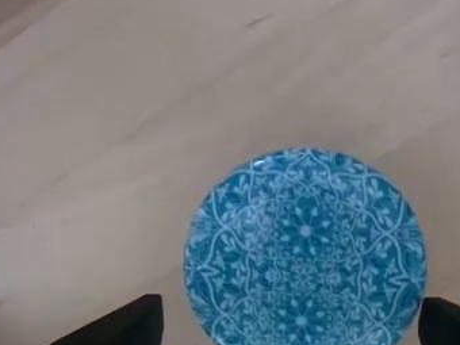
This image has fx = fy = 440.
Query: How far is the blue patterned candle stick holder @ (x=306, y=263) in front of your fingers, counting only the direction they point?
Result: 0.006 m.
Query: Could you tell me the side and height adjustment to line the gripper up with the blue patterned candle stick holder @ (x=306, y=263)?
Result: Right 0.004 m, then up 0.012 m.
